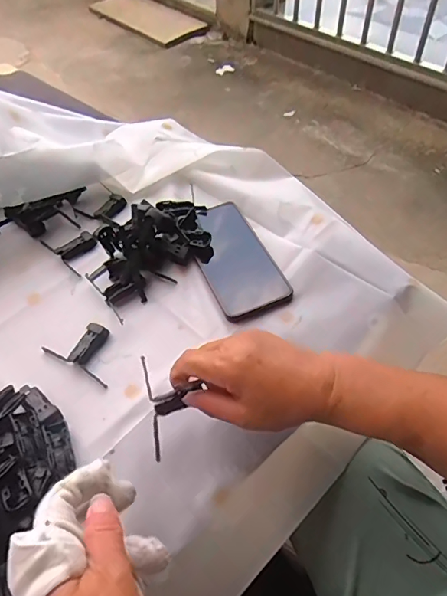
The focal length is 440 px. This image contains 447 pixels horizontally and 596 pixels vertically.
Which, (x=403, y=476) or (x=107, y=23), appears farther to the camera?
(x=107, y=23)

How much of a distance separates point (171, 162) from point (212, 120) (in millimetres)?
1265

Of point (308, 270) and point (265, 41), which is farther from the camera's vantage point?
point (265, 41)

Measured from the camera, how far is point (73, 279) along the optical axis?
507 millimetres

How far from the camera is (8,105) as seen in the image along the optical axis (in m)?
0.57

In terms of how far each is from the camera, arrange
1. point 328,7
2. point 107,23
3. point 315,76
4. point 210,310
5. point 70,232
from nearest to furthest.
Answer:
point 210,310 → point 70,232 → point 328,7 → point 315,76 → point 107,23

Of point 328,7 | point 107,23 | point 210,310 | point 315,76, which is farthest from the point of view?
point 107,23

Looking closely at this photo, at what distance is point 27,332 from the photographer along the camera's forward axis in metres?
0.47

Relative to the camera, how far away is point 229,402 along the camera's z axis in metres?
0.33

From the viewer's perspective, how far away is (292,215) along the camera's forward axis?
531mm

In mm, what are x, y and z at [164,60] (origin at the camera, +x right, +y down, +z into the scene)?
(-268, -1073, 1998)

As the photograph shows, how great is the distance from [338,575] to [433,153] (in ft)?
4.84

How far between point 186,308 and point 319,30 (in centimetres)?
178.7

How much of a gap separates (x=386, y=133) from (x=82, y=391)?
1.58m

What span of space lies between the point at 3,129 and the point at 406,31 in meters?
1.86

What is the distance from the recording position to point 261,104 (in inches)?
66.58

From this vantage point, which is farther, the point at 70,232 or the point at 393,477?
the point at 70,232

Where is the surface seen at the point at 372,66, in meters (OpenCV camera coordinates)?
(0.570, -0.887, 1.695)

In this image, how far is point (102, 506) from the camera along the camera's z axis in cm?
27.7

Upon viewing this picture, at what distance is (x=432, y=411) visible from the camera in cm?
30.6

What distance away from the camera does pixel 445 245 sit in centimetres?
121.4

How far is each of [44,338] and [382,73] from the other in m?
1.71

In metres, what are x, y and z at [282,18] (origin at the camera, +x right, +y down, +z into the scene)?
(0.255, -1.202, 1.903)
